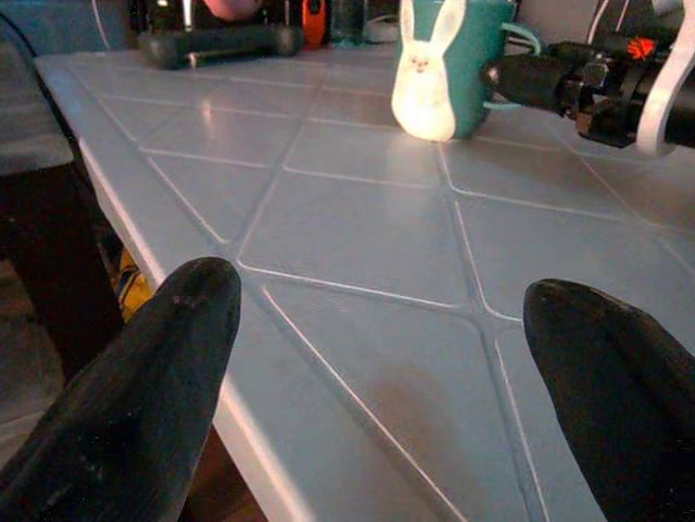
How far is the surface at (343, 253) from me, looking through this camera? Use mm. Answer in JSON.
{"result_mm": 210}
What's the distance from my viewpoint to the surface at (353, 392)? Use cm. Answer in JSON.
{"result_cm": 14.4}
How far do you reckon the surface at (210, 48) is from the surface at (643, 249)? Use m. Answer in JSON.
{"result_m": 0.516}
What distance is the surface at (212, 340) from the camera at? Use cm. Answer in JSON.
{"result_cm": 8.3}
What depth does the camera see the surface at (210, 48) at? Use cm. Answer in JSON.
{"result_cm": 54.0}
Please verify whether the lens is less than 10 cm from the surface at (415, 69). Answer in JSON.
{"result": false}
